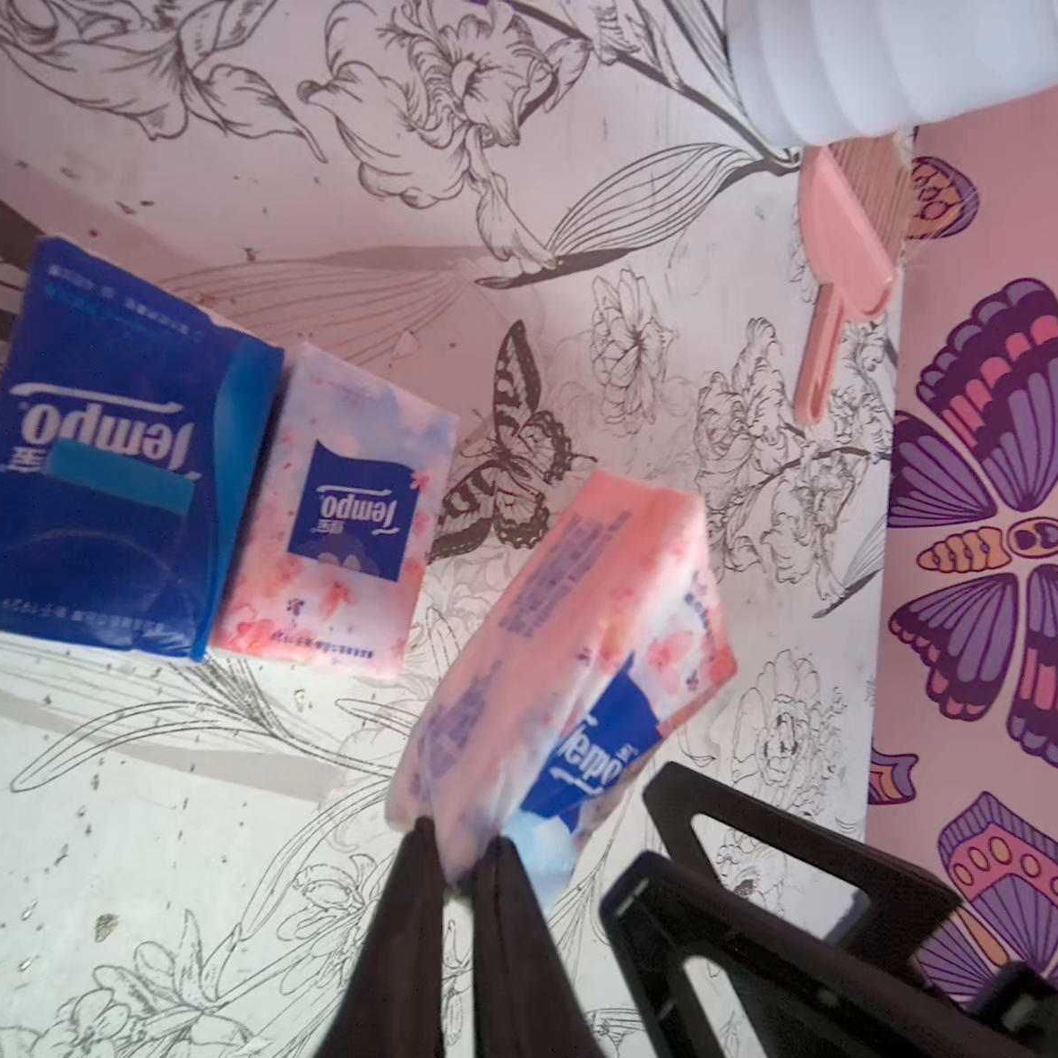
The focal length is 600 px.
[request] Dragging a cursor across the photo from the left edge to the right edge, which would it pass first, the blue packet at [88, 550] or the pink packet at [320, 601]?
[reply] the blue packet
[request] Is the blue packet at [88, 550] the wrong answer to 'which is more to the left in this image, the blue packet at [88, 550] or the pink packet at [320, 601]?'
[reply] no
